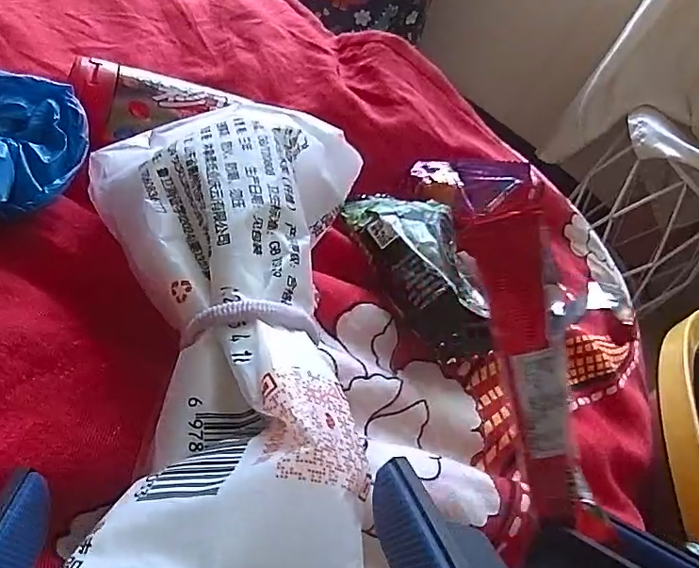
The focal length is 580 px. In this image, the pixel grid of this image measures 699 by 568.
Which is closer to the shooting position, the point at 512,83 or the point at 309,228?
the point at 309,228

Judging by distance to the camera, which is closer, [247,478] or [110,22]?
[247,478]

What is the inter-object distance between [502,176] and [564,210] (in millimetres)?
83

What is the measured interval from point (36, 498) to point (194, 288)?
5.9cm

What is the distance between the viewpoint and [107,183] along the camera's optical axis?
0.492 ft

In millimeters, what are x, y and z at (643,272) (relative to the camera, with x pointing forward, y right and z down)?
(1454, 819, -47)

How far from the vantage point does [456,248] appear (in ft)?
0.80

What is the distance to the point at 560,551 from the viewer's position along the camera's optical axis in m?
0.13

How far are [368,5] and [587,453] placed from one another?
1.09 m

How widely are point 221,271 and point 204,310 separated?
11 mm

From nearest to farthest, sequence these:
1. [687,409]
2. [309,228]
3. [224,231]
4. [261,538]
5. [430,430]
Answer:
[261,538], [224,231], [309,228], [430,430], [687,409]

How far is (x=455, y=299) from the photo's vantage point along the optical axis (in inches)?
8.28

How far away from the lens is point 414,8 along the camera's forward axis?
116.3 centimetres

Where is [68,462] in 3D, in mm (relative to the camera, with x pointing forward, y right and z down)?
(122, -66, 43)

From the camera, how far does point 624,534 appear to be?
144 millimetres

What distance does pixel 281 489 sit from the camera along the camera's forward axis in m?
0.09

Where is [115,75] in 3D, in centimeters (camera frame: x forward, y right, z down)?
(20.3, -8.6, -8.3)

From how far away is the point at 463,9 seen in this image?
1.42 metres

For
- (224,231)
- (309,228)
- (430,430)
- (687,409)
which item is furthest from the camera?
(687,409)

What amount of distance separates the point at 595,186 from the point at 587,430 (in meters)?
1.38

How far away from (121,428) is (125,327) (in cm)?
3.7

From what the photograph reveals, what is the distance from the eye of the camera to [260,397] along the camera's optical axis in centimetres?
10.6
